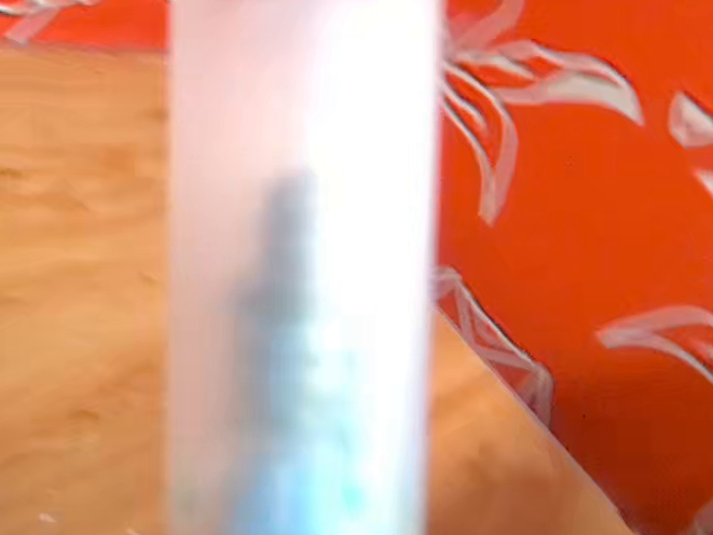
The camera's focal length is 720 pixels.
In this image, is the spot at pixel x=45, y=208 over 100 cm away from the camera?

Nope

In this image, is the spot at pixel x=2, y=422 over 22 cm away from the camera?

Yep

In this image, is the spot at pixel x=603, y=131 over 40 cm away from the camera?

Yep

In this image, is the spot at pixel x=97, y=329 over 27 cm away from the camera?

Yep

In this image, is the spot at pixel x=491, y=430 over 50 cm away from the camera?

Yep

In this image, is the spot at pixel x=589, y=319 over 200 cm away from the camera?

Nope

